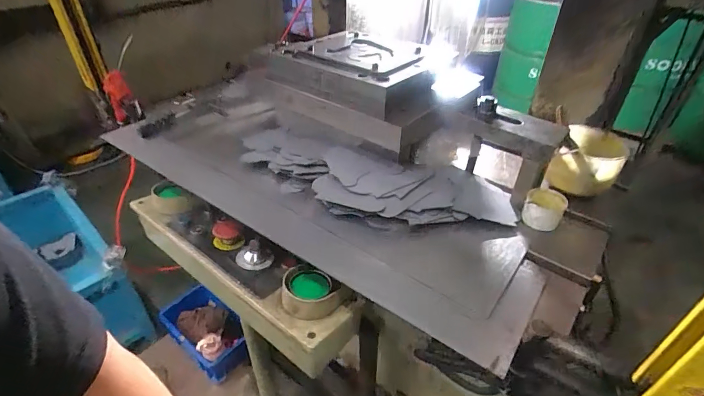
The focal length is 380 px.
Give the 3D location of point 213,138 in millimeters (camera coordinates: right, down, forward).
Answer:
(-336, -144, 912)

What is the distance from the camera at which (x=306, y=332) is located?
0.587 meters

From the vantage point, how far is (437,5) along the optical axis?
2029 millimetres

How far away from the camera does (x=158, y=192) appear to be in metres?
0.841

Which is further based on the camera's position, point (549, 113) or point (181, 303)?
point (181, 303)

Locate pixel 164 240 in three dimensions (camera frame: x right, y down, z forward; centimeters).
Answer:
(-41.3, 9.4, 82.9)

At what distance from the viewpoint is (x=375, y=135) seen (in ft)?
2.367

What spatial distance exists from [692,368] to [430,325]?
0.896 feet

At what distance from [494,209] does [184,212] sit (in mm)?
642

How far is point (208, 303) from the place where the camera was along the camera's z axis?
55.58 inches

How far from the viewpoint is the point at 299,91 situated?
2.575 feet

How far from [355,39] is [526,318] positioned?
753mm

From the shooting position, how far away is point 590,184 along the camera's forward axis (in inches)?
28.84

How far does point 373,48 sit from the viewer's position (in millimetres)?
901

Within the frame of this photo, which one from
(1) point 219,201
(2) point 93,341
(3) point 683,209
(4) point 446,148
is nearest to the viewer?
(2) point 93,341

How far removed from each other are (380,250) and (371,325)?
0.703 feet

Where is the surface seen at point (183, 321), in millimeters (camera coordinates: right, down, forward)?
(-607, 444, 1355)

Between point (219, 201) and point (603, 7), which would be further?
point (603, 7)

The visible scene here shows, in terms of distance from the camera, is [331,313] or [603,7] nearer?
[331,313]

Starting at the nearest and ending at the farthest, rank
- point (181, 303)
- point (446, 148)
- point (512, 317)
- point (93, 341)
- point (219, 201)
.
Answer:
point (93, 341)
point (512, 317)
point (219, 201)
point (446, 148)
point (181, 303)

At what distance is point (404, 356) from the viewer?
0.821 m

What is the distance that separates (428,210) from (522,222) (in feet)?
0.583

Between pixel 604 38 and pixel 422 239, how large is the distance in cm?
64.5
